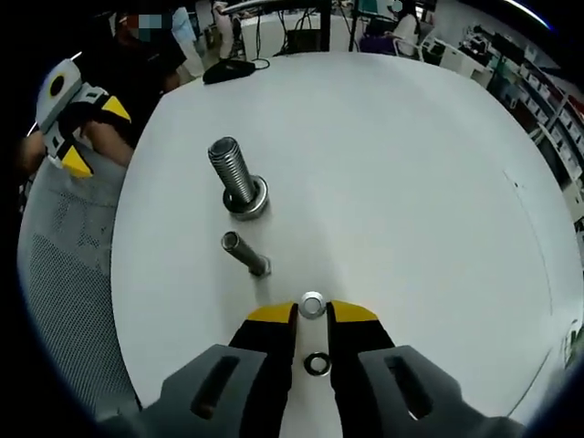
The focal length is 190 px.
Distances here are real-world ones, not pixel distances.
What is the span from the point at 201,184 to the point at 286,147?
0.308 feet

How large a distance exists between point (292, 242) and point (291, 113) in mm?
165

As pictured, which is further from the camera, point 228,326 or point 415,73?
point 415,73

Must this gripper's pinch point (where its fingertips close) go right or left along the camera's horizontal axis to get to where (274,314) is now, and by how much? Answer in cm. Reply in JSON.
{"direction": "left", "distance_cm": 2.6}

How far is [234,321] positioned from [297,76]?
1.189ft

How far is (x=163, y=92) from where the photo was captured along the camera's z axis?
61.5 cm

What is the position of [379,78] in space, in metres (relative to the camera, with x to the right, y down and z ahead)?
(0.148, -0.273, 0.279)

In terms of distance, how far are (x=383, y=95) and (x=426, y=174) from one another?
0.551ft

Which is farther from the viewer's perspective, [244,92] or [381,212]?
[244,92]

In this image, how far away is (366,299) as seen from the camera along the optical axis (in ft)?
0.403

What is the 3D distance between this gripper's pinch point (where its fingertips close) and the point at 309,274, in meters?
0.018

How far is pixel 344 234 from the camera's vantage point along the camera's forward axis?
0.145 m

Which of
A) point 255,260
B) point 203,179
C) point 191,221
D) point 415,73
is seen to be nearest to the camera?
point 255,260

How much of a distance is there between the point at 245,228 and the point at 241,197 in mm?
28

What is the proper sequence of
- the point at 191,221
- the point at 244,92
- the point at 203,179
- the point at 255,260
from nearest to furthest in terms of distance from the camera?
1. the point at 255,260
2. the point at 191,221
3. the point at 203,179
4. the point at 244,92

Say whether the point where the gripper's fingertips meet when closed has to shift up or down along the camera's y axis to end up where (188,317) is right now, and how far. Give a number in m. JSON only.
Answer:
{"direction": "down", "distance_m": 0.022}

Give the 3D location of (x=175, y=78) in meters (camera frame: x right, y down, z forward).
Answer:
(-0.652, -0.720, 0.619)

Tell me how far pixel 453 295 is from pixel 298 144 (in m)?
0.207

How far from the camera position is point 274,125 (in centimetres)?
20.4

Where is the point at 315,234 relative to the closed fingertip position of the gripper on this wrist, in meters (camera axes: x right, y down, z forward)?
(-0.002, -0.043, 0.018)

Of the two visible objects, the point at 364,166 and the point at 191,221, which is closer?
the point at 191,221

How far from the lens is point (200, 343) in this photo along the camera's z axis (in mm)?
108

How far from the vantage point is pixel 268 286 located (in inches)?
5.07

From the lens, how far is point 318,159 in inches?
7.02

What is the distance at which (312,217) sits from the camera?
0.151 m

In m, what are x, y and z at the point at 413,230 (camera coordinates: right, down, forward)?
(0.094, 0.010, 0.145)

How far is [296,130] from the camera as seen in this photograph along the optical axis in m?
0.199
